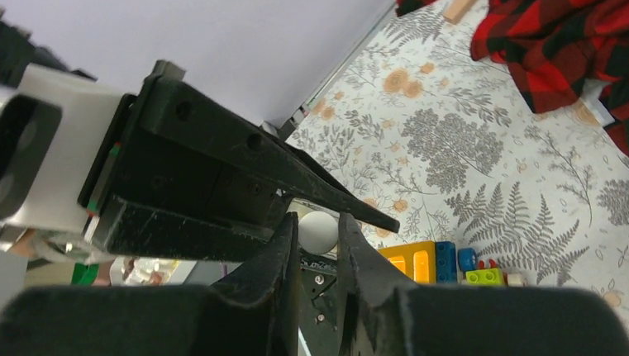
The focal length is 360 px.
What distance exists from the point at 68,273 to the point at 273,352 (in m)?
3.196

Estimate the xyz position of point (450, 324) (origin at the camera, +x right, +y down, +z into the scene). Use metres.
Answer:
(0.012, 0.013, 0.032)

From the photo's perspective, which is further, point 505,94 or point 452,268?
point 505,94

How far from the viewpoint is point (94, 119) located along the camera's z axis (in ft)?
0.448

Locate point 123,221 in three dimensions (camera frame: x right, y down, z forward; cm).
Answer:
(-6.9, 1.6, 13.0)

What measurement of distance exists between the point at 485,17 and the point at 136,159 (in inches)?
19.29

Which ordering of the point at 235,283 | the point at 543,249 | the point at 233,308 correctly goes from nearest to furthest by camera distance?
the point at 233,308 < the point at 235,283 < the point at 543,249

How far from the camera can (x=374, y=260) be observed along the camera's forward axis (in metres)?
0.092

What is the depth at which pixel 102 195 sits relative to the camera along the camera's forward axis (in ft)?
0.444

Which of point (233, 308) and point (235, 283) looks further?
point (235, 283)

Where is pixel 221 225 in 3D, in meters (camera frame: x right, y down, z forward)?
(-0.041, 0.021, 0.157)

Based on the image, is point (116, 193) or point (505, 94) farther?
point (505, 94)

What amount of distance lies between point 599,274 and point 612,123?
0.158m

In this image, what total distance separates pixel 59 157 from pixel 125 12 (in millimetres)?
540

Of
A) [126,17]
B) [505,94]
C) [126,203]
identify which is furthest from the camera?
[126,17]

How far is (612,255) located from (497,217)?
0.110 metres

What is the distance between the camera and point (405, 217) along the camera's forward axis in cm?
49.2

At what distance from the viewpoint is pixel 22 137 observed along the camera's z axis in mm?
111

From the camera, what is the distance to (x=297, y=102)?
797mm

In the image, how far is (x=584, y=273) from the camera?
342mm

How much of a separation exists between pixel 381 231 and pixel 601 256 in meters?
0.251

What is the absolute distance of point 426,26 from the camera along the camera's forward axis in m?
0.578

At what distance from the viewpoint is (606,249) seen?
337mm
